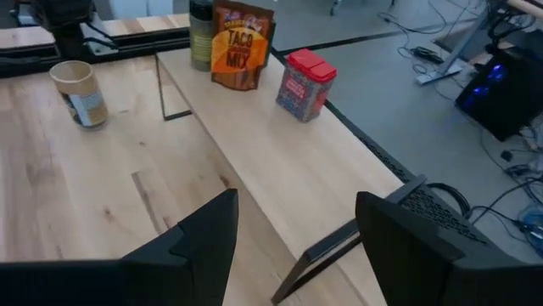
Direction to move the gripper sideways, toward the red-topped tin at (311, 65): right.
To avoid the orange-labelled pack, the gripper should sidestep right.
